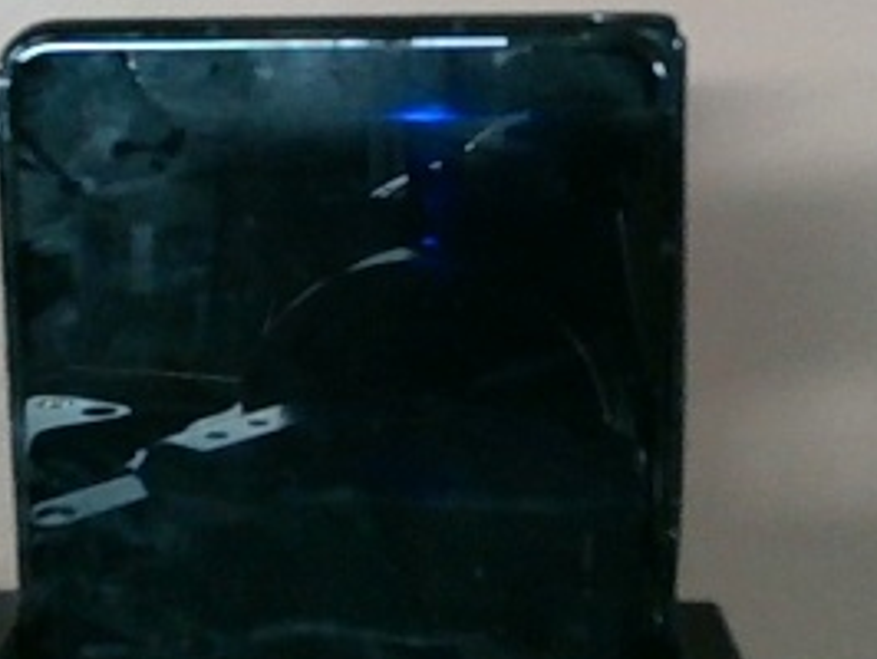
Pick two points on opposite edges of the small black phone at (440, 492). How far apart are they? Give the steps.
True size ~ 7.1 cm
Edges: (18, 492), (677, 492)
Apparent size = 677 - 18 = 659 px
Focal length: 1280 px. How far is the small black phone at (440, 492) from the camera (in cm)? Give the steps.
Depth = focal length * true size / apparent size = 1280 * 7.1 / 659 = 13.8 cm
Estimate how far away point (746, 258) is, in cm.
19.3
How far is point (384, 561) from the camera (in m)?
0.14
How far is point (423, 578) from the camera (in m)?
0.14
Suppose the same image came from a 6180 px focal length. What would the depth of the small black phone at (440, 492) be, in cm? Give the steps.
Depth = focal length * true size / apparent size = 6180 * 7.1 / 659 = 66.6 cm
